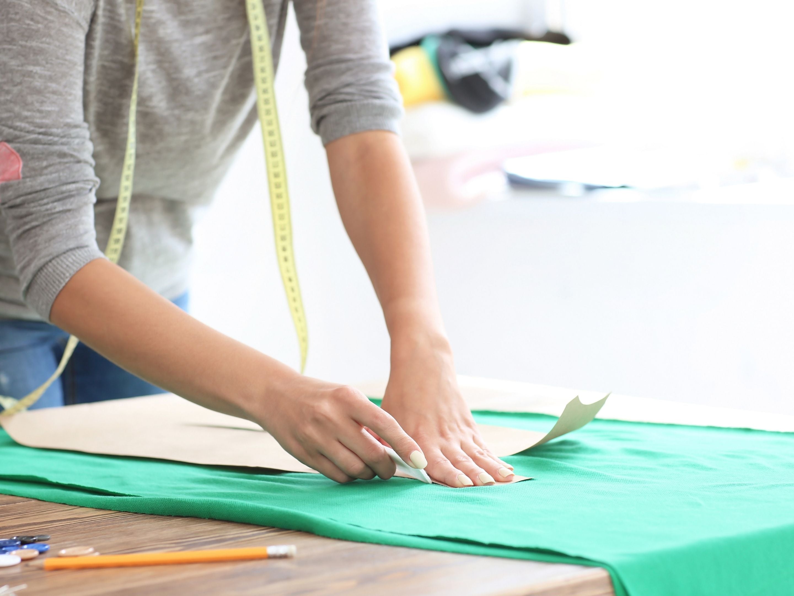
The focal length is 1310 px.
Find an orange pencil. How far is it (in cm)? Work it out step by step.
Location: (167, 559)
Endpoints: (31, 563), (295, 551)
Apparent size = sqrt((295 - 31)^2 + (563 - 551)^2) = 264 px
Real size: about 18.4 cm
Distance from the camera = focal length * real size / apparent size = 1310 * 18.4 / 264 = 91.3 cm
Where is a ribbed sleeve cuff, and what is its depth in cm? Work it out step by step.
Location: (358, 119)
Endpoints: (317, 126), (402, 111)
Apparent size = sqrt((402 - 317)^2 + (126 - 111)^2) = 86 px
Real size: about 9.3 cm
Distance from the camera = focal length * real size / apparent size = 1310 * 9.3 / 86 = 141.7 cm
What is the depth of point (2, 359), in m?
1.571
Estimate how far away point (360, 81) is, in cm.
140.3
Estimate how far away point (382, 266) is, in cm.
132.4
